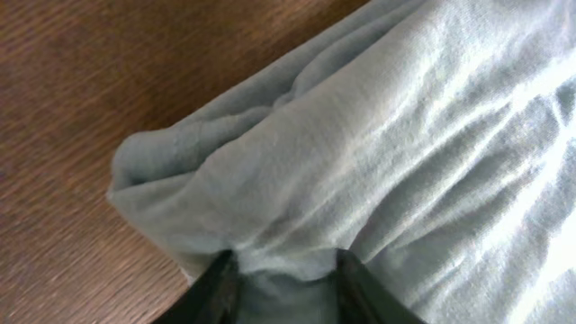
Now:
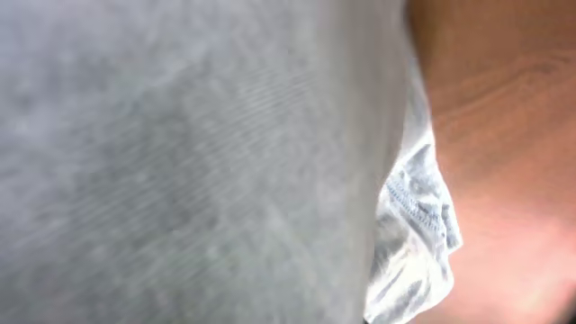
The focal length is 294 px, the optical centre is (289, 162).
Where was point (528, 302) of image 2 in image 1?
out of view
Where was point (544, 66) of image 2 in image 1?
out of view
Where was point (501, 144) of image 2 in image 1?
out of view
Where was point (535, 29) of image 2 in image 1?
out of view
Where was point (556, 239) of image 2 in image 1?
out of view
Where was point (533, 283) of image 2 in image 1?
out of view
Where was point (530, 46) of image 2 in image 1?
out of view
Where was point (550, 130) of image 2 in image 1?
out of view
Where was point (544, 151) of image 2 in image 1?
out of view
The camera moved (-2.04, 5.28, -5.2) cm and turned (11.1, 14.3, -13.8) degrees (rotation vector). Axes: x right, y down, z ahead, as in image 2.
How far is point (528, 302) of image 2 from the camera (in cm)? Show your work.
Match in image 1: out of view, so can't triangulate
Depth ≈ 31.5 cm
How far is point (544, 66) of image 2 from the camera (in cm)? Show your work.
Match in image 1: out of view, so can't triangulate
Depth ≈ 30.3 cm
